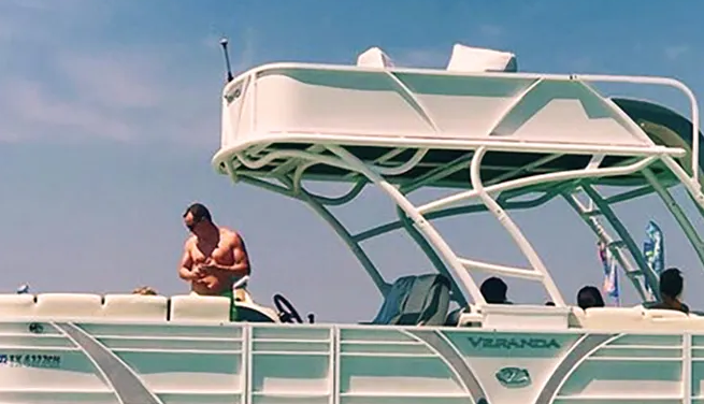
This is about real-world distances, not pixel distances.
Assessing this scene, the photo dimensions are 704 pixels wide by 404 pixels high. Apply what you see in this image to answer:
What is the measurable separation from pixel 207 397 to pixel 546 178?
3.18m

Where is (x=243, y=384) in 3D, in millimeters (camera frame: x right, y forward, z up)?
(-810, 10206, -1360)

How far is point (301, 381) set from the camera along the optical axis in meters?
10.3

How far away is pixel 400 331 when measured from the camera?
1043 centimetres

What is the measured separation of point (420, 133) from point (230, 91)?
175cm

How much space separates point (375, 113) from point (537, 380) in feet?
8.03

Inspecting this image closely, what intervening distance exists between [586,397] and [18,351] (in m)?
4.33

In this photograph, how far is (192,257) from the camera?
1119cm

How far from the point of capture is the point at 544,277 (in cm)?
1049

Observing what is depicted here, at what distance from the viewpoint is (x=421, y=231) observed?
415 inches

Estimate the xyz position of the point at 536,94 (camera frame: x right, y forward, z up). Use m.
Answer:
(1.49, 11.00, 0.87)

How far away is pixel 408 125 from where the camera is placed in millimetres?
10791

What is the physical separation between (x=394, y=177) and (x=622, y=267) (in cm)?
235

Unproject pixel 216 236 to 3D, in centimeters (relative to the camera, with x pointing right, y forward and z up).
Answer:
(-111, 1120, -29)

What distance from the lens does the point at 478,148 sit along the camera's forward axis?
10771 millimetres

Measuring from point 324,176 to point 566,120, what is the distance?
8.03 feet

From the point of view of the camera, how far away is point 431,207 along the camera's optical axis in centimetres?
1069

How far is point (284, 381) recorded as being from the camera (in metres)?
10.3
